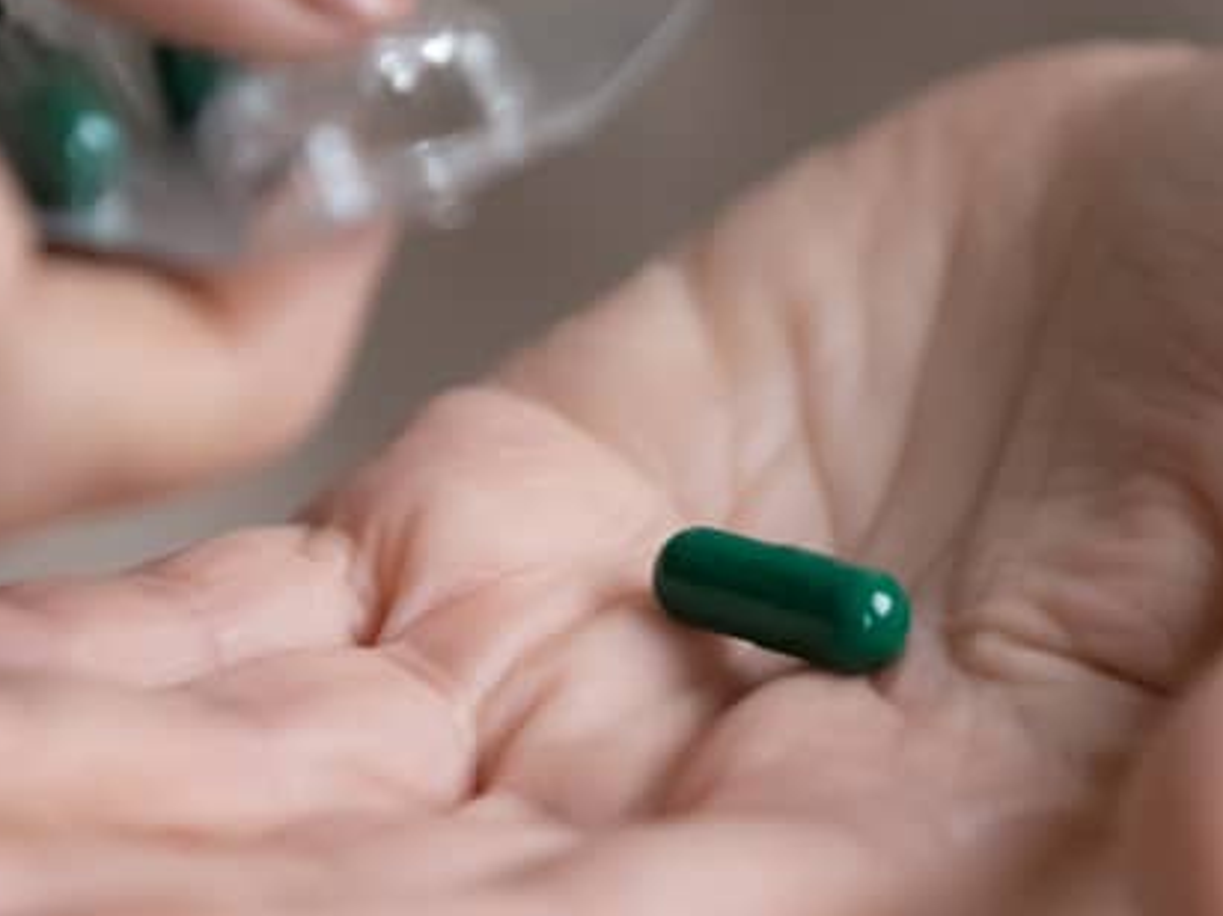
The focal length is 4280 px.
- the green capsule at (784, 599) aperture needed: 8 millimeters
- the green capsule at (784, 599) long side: 20 millimeters
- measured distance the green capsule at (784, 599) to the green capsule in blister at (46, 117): 69 millimeters
